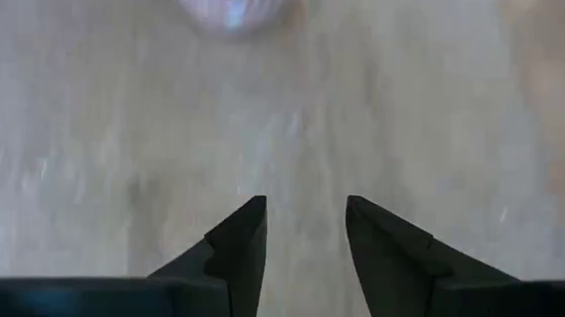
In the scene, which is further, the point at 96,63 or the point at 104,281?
the point at 96,63

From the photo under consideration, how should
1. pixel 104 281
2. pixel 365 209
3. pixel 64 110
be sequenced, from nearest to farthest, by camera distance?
pixel 104 281 < pixel 365 209 < pixel 64 110

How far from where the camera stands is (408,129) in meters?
0.19

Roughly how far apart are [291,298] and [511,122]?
174 millimetres

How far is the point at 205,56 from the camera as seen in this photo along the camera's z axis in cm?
18.6

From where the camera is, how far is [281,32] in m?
0.20

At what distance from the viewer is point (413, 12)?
217mm

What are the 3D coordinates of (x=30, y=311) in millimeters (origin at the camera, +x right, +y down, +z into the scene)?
(-27, 16, 34)

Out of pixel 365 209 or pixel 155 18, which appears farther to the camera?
pixel 155 18

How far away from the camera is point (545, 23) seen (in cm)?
23.2

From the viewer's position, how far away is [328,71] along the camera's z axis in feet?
0.64

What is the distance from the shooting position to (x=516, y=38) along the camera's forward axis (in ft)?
0.74

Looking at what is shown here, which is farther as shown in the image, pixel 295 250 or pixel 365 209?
pixel 295 250

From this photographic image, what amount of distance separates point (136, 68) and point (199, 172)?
6.9 centimetres

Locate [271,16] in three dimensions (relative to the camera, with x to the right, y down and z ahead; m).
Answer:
(-0.007, -0.088, 0.199)

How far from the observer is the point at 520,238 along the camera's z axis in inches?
7.45

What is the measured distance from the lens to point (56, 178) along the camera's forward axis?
0.518ft

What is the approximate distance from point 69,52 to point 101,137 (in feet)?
0.17

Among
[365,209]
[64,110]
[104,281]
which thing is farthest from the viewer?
[64,110]

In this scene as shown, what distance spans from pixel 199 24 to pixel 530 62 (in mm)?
220

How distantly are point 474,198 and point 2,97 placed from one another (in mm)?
263

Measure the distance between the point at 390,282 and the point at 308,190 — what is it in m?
0.10

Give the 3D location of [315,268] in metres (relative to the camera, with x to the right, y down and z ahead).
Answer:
(0.017, 0.056, 0.167)
